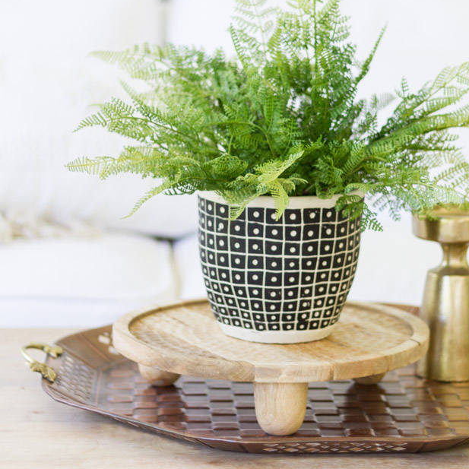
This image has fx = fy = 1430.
The breadth of the black and white geometric pattern pot at 278,267 is about 0.14 metres.
The segment joining the wooden pedestal stand at 269,364 and the fern plant at 289,112 has a length of 0.24 metres.
The longest visible dimension of the wooden pedestal stand at 269,364 is 0.29 metres.
